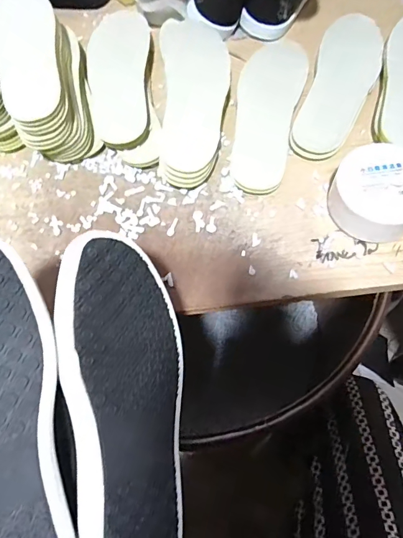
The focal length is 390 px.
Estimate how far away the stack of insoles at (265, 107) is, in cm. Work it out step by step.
Endpoints: (282, 39), (246, 192)
Actual size ≈ 20.8 cm
Apparent size = √((282 - 246)² + (192 - 39)²) = 157 px
Depth = focal length × actual size / apparent size = 390 × 20.8 / 157 = 51.7 cm
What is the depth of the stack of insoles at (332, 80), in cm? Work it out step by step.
Endpoints: (363, 14), (314, 160)
Actual size ≈ 21.1 cm
Apparent size = √((363 - 314)² + (160 - 14)²) = 154 px
Depth = focal length × actual size / apparent size = 390 × 21.1 / 154 = 53.4 cm
